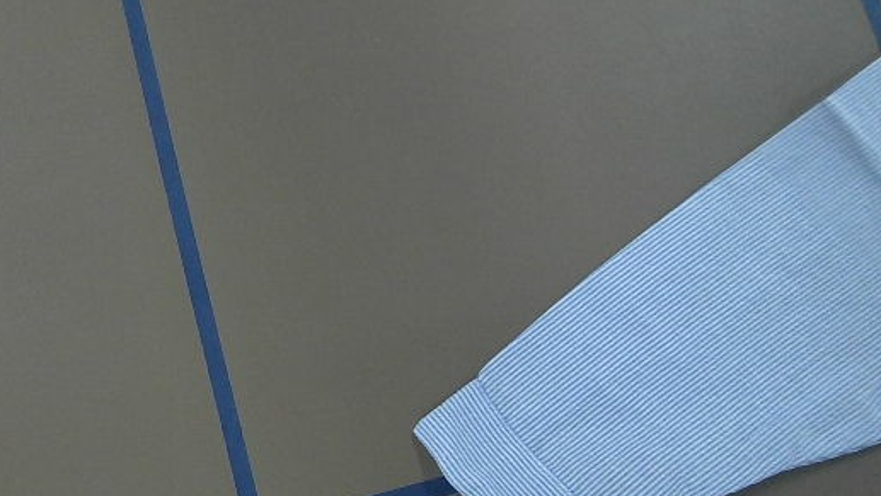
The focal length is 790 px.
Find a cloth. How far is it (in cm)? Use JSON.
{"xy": [725, 355], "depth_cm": 41.2}
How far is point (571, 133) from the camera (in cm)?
43.3
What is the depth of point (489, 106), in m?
0.44
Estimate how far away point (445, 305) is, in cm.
42.3
